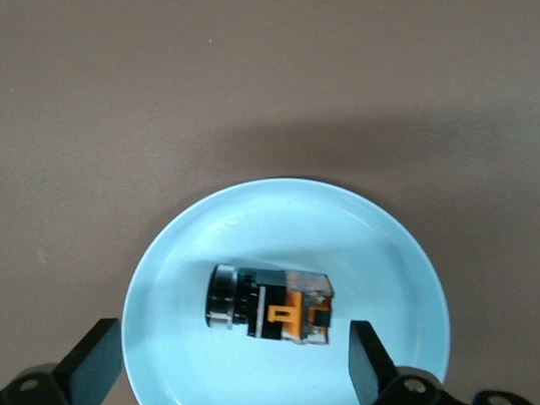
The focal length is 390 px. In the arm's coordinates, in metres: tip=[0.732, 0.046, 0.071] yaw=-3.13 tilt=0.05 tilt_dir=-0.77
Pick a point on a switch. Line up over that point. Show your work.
Switch: at (272, 306)
Spot straight below the gripper: (242, 308)
Offset right in the image ≈ 0.015 m
Offset up in the image ≈ 0.002 m
Image right, in the arm's axes = (cos(yaw), sin(yaw)) = (cos(-3.13), sin(-3.13)) = (-1.000, -0.012)
Image up, in the arm's axes = (-sin(yaw), cos(yaw)) = (0.012, -1.000)
Move = offset right × image right + offset up × image up = 0.015 × (-1.000, -0.012) + 0.002 × (0.012, -1.000) = (-0.015, -0.002) m
Target = tip + move = (0.732, 0.046) + (-0.015, -0.002) = (0.717, 0.044) m
Length of the move = √((-0.015)² + (-0.002)²) = 0.015 m
Lined up to begin with (within 0.02 m)? 0.015 < 0.02, so yes
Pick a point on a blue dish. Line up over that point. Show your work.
Blue dish: at (166, 281)
Spot straight below the gripper: (242, 308)
Offset right in the image ≈ -0.047 m
Offset up in the image ≈ 0.009 m
Image right, in the arm's axes = (cos(yaw), sin(yaw)) = (cos(-3.13), sin(-3.13)) = (-1.000, -0.012)
Image up, in the arm's axes = (-sin(yaw), cos(yaw)) = (0.012, -1.000)
Move = offset right × image right + offset up × image up = -0.047 × (-1.000, -0.012) + 0.009 × (0.012, -1.000) = (0.047, -0.008) m
Target = tip + move = (0.732, 0.046) + (0.047, -0.008) = (0.779, 0.038) m
Length of the move = √(0.047² + (-0.008)²) = 0.048 m
Lined up to begin with (within 0.02 m)? 0.048 ≥ 0.02, so no
